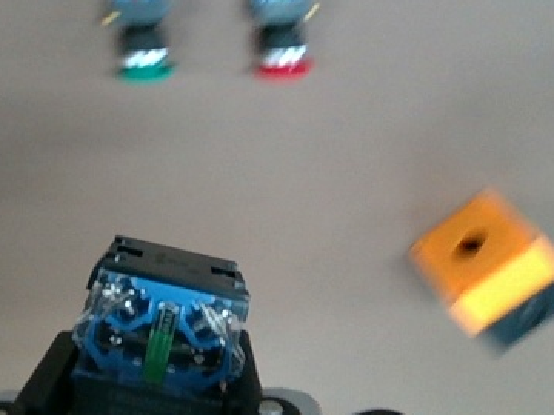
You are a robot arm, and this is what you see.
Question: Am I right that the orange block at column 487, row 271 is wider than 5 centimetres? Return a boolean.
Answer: true

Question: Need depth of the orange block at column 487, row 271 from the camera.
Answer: 40.9 centimetres from the camera.

